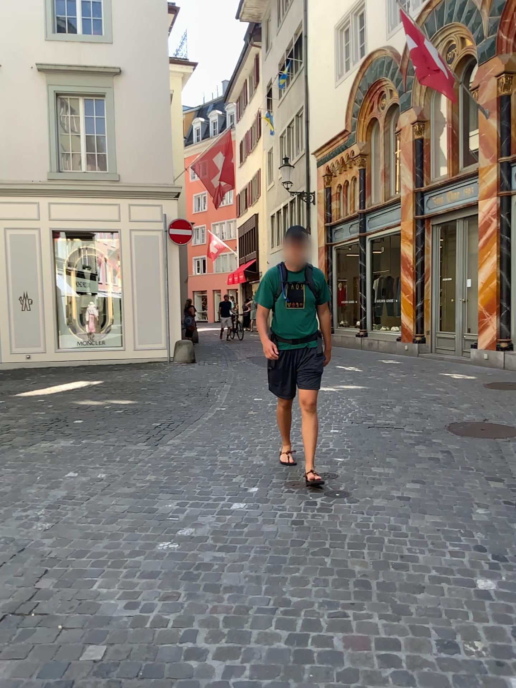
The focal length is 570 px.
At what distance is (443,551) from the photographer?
3.00m

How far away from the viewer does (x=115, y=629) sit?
7.70ft

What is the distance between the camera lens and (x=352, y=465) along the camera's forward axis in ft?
14.8

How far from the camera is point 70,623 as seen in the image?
2414 mm

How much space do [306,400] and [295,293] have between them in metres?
0.80

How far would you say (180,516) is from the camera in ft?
11.7

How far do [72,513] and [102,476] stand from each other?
2.52 feet

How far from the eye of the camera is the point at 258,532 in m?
3.26

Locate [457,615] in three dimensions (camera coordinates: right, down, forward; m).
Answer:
(0.82, 1.14, 2.39)

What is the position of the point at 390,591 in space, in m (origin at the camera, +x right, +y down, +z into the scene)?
(0.59, 1.12, 2.58)

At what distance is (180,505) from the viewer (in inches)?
148

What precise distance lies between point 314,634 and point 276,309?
8.06 feet

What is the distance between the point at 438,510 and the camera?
3570 mm

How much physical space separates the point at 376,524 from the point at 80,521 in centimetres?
179

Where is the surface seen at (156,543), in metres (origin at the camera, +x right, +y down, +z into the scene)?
(-0.57, 1.11, 3.16)

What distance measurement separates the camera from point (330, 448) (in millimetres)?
4945
